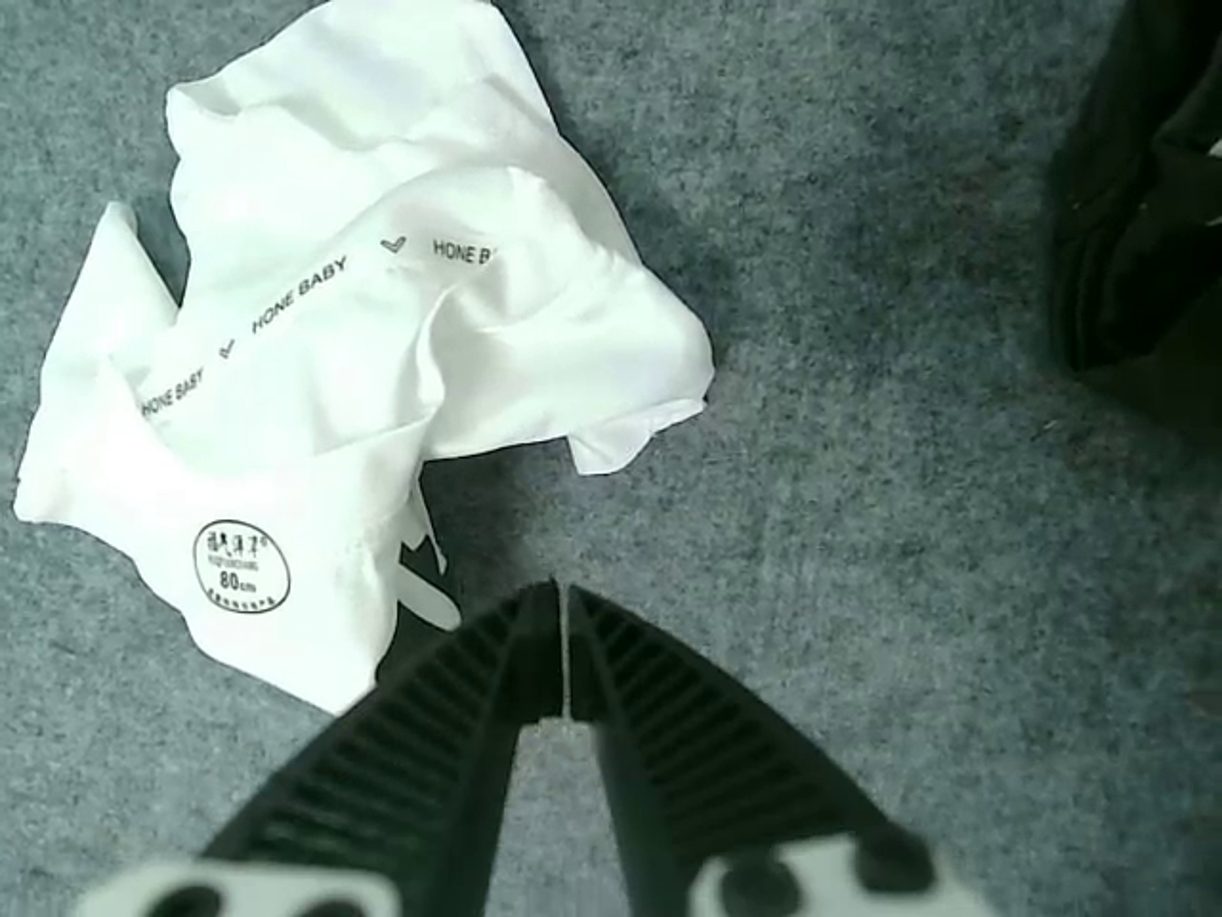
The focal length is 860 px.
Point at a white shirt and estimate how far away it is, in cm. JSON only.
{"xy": [384, 325], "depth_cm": 18.8}
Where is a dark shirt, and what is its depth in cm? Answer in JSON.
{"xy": [1144, 230], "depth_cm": 21.4}
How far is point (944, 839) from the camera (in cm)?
25.3
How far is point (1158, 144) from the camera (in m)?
0.210
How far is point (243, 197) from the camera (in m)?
0.234
